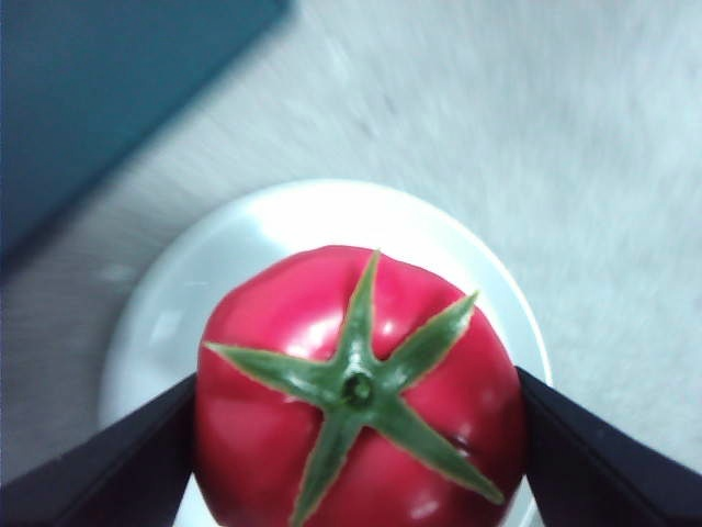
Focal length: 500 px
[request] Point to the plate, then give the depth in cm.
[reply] (177, 286), 22.0 centimetres
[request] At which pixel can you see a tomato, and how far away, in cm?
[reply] (357, 396), 10.0 centimetres
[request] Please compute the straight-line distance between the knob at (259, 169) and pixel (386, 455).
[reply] can't see any knob
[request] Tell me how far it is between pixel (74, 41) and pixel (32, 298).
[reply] 13.9 centimetres
